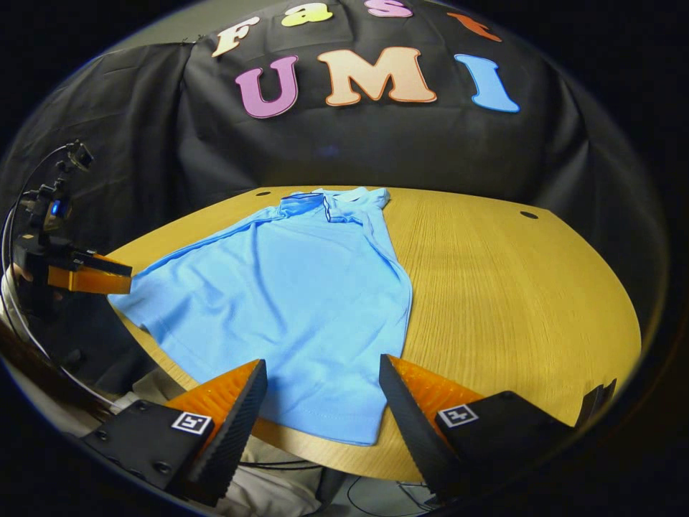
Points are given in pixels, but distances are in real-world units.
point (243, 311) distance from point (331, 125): 28.5 in
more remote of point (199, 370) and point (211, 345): point (211, 345)
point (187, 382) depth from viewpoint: 4.9 in
